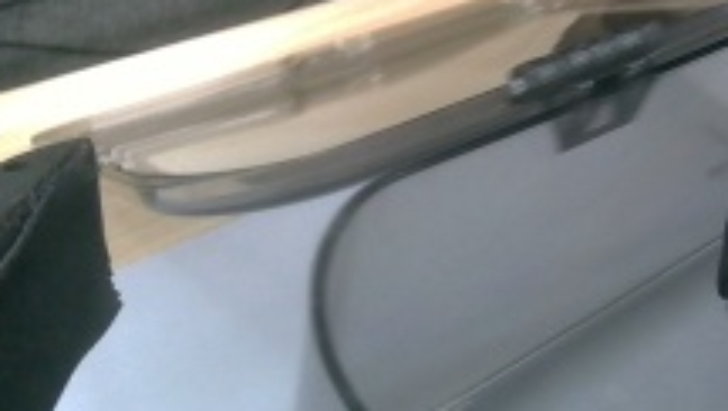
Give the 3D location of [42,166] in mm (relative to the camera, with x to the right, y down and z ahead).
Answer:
(-38, -5, 85)

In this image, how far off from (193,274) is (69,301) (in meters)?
0.105

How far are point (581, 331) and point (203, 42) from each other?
181 millimetres

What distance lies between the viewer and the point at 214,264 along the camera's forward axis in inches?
7.60

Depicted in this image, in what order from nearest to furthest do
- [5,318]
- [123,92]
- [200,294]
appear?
1. [5,318]
2. [200,294]
3. [123,92]

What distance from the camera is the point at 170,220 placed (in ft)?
0.663

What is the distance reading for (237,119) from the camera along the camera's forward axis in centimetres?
25.4

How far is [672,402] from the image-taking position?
0.620ft

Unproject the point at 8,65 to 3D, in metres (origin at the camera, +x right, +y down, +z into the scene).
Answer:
(-0.597, -0.234, 1.188)

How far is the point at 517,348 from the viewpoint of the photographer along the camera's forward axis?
0.617ft

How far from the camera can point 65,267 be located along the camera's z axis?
84mm

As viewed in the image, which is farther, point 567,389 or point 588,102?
point 567,389

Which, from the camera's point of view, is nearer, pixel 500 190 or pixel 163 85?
pixel 500 190

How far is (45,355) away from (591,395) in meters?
0.143

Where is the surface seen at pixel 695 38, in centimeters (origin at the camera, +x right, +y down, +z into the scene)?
(5.8, -2.9, 12.7)

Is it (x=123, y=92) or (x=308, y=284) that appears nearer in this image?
(x=308, y=284)

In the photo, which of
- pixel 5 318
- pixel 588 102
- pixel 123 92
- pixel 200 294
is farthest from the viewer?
pixel 123 92

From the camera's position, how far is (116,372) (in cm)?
17.0

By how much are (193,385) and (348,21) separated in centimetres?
18.7

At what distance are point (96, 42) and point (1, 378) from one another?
1.306 m

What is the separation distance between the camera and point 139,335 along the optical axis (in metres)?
0.177

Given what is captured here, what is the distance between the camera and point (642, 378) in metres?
0.192

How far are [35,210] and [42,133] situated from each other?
0.178m
